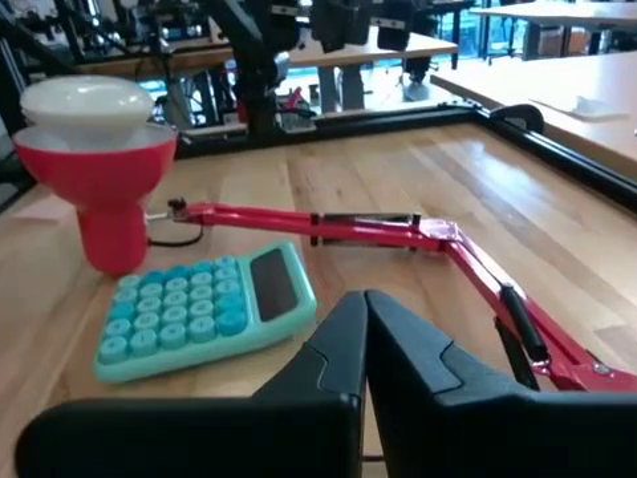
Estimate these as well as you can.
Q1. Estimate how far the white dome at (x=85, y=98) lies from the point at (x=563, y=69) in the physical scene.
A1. 109.1 centimeters.

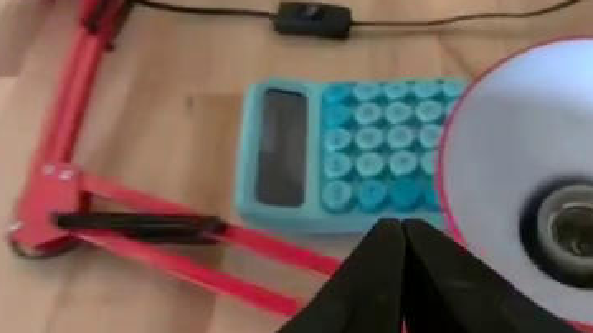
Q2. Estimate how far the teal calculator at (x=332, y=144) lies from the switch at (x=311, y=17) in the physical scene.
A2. 13.1 centimeters.

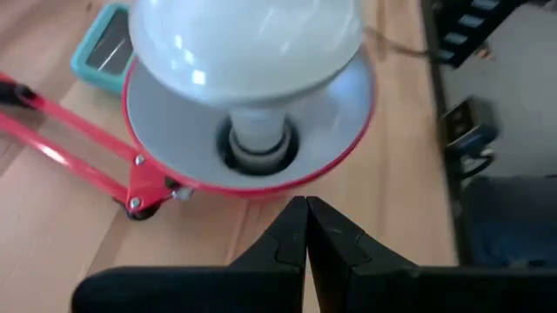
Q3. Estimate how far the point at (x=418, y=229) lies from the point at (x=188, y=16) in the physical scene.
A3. 25.9 centimeters.

